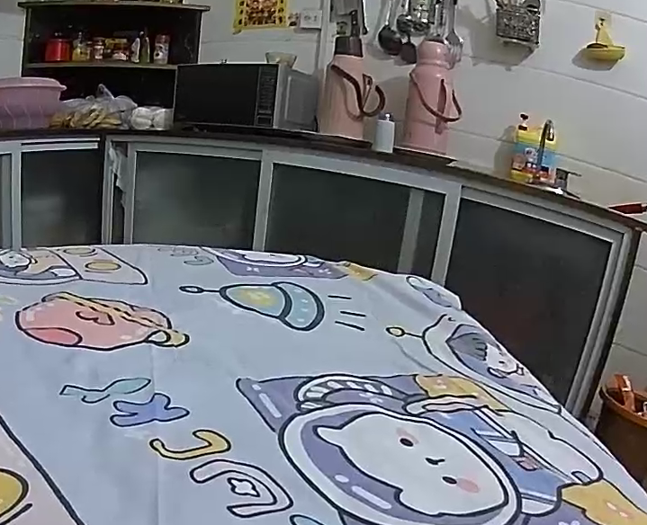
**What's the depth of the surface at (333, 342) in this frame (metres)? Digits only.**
0.58

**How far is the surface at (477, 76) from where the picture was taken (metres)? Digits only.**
1.94

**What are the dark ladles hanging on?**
The wall

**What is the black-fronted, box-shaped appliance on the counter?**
It is a microwave oven.

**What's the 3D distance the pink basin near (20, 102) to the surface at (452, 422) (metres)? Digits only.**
1.87

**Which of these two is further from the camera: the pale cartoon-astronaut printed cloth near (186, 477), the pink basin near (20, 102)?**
pink basin

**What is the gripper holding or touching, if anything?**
Nothing that can be seen

